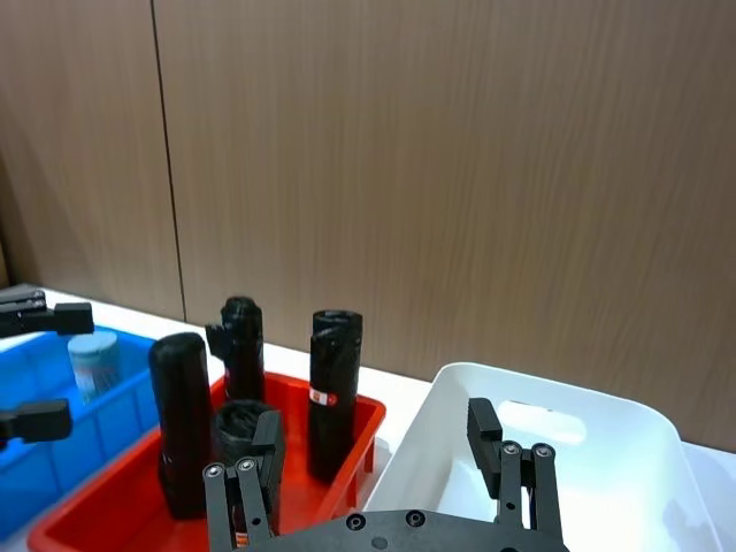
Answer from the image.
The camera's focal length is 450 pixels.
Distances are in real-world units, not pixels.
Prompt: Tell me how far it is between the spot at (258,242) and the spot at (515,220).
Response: about 34.8 centimetres

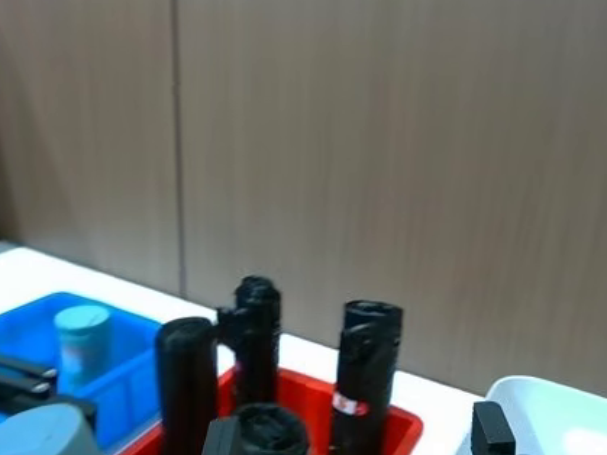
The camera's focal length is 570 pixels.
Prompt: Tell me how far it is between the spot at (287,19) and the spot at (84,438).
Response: about 49.6 centimetres

